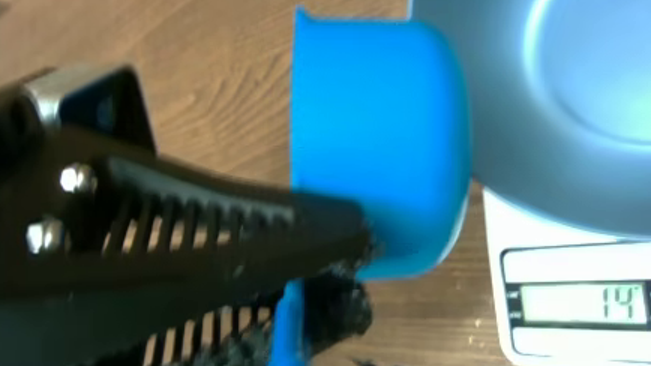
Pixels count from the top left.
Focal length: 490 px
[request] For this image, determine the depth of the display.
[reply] 234 mm
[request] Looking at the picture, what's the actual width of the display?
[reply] 18 mm
